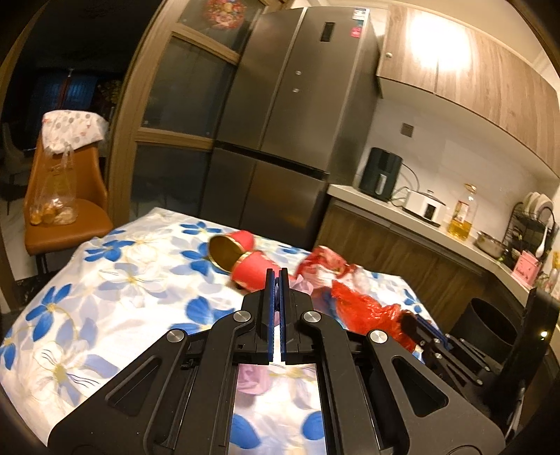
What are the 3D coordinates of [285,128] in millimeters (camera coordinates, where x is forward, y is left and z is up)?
(933, -35, 444)

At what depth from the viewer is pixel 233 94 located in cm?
106.4

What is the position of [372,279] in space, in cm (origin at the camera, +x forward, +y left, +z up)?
(54.1, -26.4, -15.8)

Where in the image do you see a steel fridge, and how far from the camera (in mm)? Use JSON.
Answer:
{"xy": [291, 123], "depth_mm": 914}

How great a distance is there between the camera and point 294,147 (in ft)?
3.038

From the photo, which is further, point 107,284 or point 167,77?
point 167,77

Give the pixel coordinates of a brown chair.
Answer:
(89, 219)

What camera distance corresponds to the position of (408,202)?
1063mm

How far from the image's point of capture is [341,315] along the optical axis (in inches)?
8.28

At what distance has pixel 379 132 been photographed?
1304mm

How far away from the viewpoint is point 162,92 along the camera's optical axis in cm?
81.7

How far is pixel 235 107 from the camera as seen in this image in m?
1.068

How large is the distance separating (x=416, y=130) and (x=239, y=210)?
131.5 cm

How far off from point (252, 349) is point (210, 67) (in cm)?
137.6

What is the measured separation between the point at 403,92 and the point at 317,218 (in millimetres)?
999

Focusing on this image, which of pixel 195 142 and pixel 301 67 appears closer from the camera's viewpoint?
pixel 301 67

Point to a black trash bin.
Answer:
(490,326)

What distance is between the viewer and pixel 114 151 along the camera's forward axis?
727 millimetres

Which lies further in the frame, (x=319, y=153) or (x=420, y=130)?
(x=420, y=130)

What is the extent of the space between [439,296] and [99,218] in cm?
160.7
